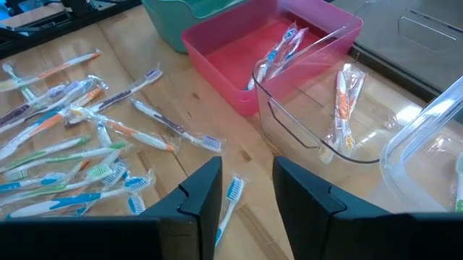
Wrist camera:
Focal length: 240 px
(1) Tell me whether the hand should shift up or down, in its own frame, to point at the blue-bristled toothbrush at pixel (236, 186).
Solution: Shift down.
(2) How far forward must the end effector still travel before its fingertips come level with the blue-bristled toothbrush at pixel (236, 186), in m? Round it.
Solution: The blue-bristled toothbrush at pixel (236, 186): 0.15 meters.
